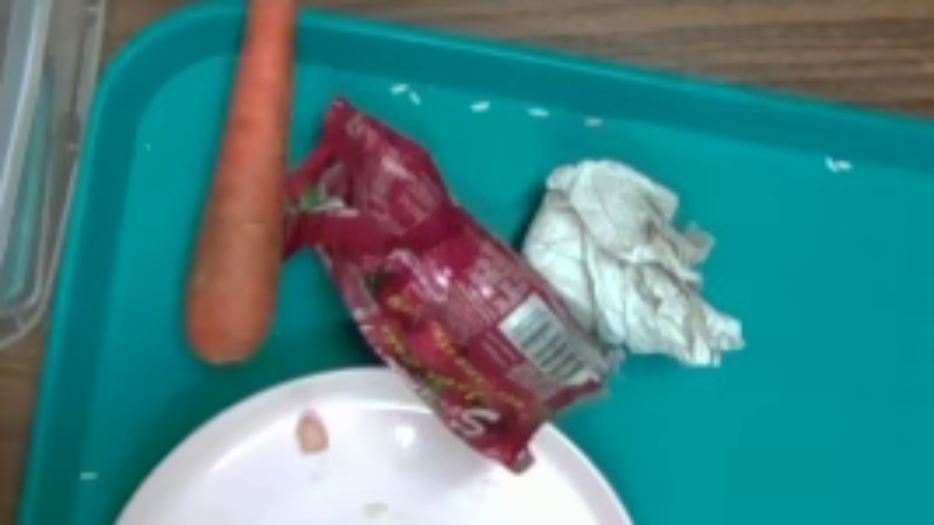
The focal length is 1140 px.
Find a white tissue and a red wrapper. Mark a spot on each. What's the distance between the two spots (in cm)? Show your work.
White tissue: at (613, 257), depth ≈ 36.4 cm
Red wrapper: at (467, 323), depth ≈ 37.3 cm
Gap across the image ≈ 5.2 cm
Depth gap = 37.3 − 36.4 = 0.9 cm
Total distance = √(gap across the image² + depth gap²) = √(5.2² + 0.9²) = 5.3 cm
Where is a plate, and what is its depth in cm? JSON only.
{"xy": [257, 505], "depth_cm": 37.5}
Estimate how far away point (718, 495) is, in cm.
40.3
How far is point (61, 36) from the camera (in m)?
0.353
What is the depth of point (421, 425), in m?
0.384
